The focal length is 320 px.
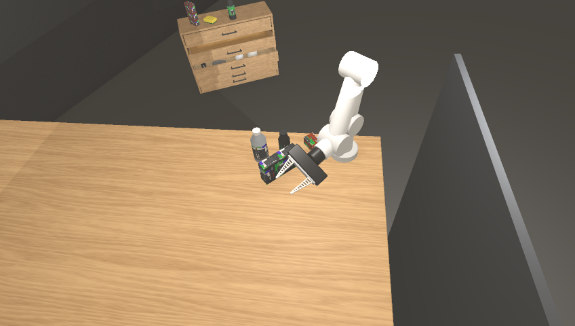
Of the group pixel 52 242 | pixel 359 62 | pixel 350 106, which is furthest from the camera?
pixel 52 242

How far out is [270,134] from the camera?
4.486ft

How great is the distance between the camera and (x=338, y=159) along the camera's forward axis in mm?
1229

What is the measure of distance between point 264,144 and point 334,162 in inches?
11.12

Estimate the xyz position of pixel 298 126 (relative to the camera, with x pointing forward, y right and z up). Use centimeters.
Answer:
(272.7, 9.0, 30.9)

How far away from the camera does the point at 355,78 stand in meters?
0.98

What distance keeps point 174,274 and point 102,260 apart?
10.25 inches

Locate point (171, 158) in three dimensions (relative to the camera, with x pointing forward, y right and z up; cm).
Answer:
(132.0, -47.9, 1.8)

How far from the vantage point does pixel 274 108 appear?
2902 millimetres

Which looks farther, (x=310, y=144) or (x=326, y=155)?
(x=310, y=144)

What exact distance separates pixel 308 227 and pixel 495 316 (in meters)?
0.55

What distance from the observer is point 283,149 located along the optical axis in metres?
1.18

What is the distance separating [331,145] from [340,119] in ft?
0.30

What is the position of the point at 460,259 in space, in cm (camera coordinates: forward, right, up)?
(87.6, 47.2, -26.4)

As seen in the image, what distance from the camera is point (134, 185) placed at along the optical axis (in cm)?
124.1

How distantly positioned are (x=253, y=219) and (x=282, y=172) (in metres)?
0.20

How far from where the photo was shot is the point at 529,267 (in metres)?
0.57

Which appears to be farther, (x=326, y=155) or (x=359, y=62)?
(x=326, y=155)

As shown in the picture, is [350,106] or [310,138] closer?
[350,106]

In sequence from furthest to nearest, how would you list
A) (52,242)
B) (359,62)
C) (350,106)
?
(52,242) > (350,106) > (359,62)

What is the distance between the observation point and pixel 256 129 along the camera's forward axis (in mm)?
1179

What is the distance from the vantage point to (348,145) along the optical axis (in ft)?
3.69

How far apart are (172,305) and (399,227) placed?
1171 millimetres
